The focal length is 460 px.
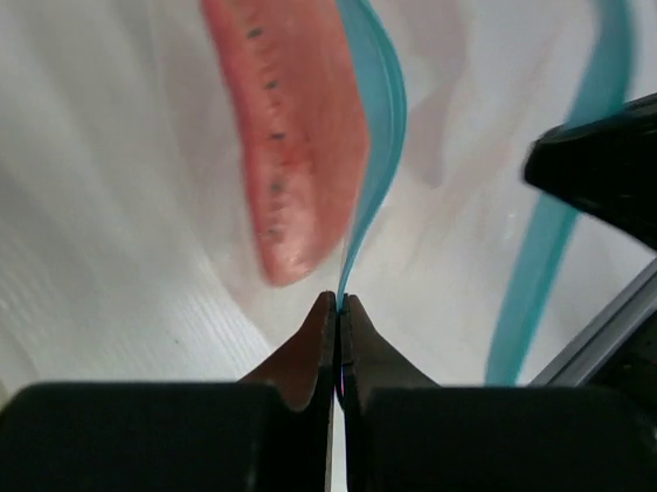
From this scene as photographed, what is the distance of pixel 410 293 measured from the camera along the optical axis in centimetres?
33.5

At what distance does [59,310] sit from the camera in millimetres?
237

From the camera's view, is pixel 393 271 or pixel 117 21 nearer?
pixel 117 21

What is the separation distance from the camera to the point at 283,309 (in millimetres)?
291

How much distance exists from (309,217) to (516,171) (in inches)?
7.88

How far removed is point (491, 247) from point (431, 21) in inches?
7.05

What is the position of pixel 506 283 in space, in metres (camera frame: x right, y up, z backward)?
(0.151, -0.032, -0.379)

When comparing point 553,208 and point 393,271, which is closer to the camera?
point 393,271

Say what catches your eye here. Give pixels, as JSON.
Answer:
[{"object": "pale teal zipper strip", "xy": [375, 91]}]

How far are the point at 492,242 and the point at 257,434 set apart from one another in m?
0.364

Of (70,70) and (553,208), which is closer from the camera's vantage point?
(70,70)

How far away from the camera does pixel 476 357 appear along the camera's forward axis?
0.370m

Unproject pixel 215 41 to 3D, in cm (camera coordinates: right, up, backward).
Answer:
(-6.3, 11.5, -25.8)

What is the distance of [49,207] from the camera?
0.762 feet

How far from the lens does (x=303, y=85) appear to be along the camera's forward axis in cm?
26.8

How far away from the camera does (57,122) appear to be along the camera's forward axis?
0.759 ft

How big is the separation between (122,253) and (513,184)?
0.299m

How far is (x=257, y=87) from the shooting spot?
261mm
